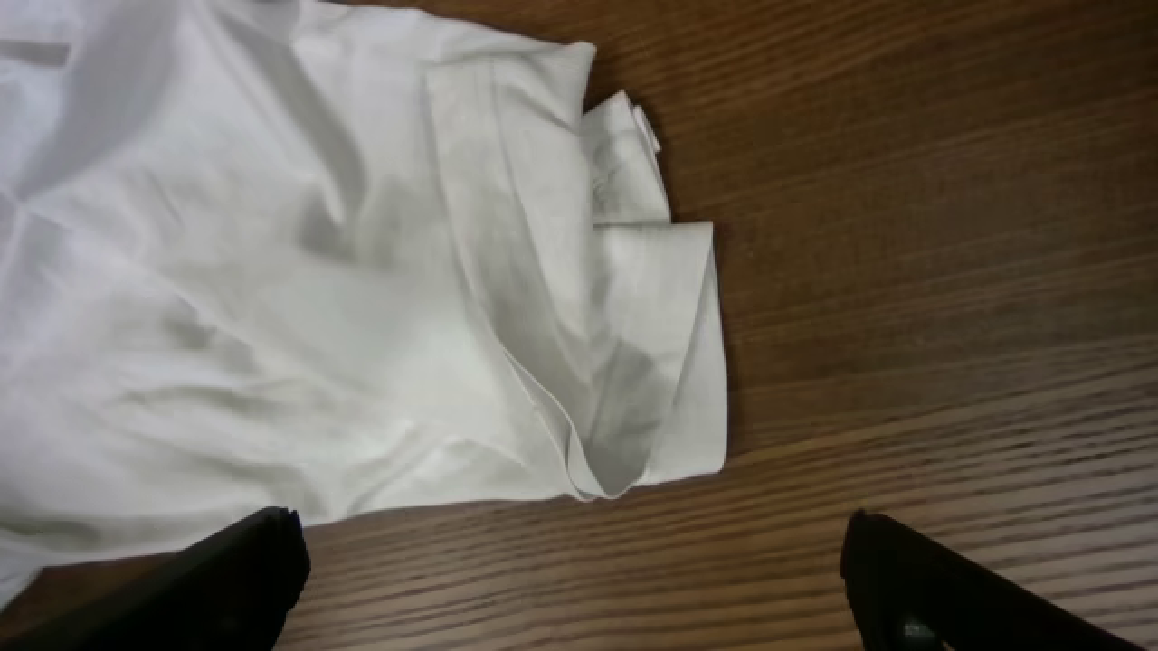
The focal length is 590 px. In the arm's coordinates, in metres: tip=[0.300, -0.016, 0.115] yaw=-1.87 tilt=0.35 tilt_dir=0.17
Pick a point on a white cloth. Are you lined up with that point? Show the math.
White cloth: pixel (359, 308)
Spot straight below the gripper: (630, 379)
Error right in the image ≈ -0.110 m
Error up in the image ≈ 0.024 m
Image right, in the arm's axes = (cos(yaw), sin(yaw)) = (cos(-1.87), sin(-1.87)) = (-0.295, -0.956)
Image up, in the arm's axes = (-sin(yaw), cos(yaw)) = (0.956, -0.295)
Move = error right × image right + error up × image up = -0.110 × (-0.295, -0.956) + 0.024 × (0.956, -0.295) = (0.055, 0.098) m
Target = tip + move = (0.300, -0.016) + (0.055, 0.098) = (0.355, 0.082) m
Distance to move = √(0.055² + 0.098²) = 0.112 m
Lined up (within 0.02 m)? 0.112 ≥ 0.02, so no
